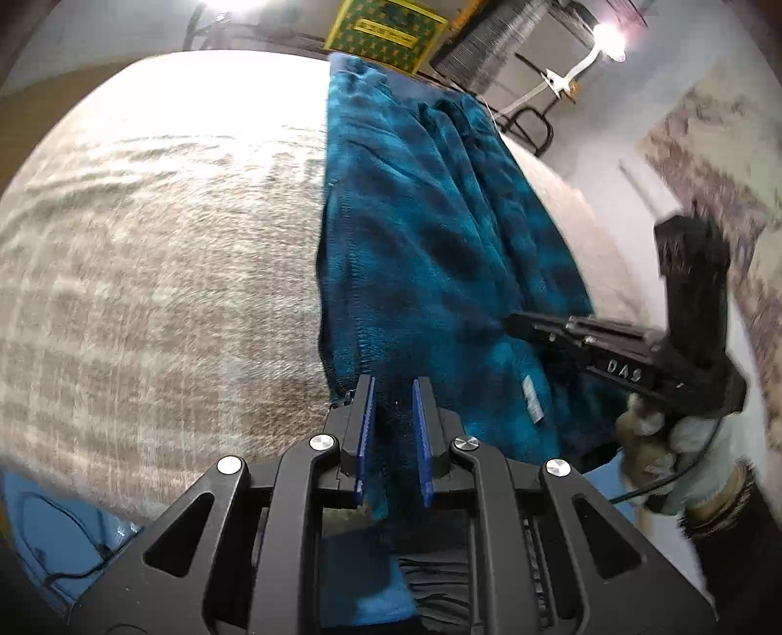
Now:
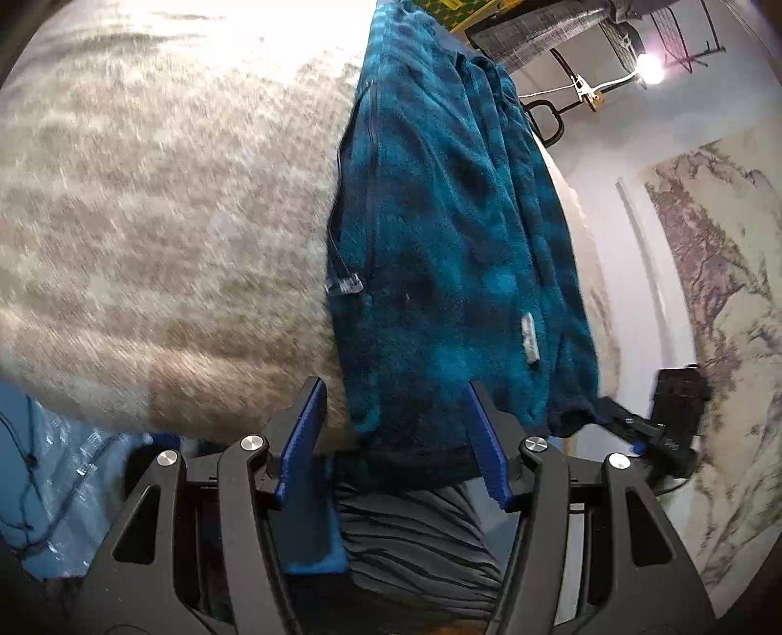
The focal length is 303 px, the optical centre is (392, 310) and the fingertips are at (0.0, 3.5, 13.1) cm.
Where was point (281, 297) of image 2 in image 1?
[291, 418]
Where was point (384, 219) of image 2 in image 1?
[366, 332]
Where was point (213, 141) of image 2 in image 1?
[203, 291]
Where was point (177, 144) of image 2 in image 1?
[174, 300]
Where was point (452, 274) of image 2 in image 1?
[444, 360]
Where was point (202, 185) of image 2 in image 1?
[204, 336]
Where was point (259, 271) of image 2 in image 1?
[268, 400]
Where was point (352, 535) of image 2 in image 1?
[414, 584]
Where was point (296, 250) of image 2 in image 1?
[295, 376]
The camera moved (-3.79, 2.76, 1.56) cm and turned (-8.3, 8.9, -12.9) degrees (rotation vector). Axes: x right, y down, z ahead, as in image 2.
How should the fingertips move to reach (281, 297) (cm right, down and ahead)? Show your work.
Same point in image 1: (291, 418)
Lens distortion: too large to triangulate
Depth: about 13.2 cm
Right of the camera: about -5.1 cm
Down from the camera: about -0.6 cm
From the fingertips = (right, down, depth) - fingertips = (-5.1, -0.6, 13.2) - (0.0, 3.5, 13.1) = (-5.1, -4.1, 0.1) cm
Between the fingers? no
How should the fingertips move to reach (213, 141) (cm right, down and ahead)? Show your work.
Same point in image 1: (203, 291)
Lens distortion: too large to triangulate
Depth: about 12.4 cm
Right of the camera: about -9.8 cm
Down from the camera: about -9.2 cm
From the fingertips = (right, down, depth) - fingertips = (-9.8, -9.2, 12.4) - (0.0, 3.5, 13.1) = (-9.8, -12.7, -0.7) cm
Between the fingers? no
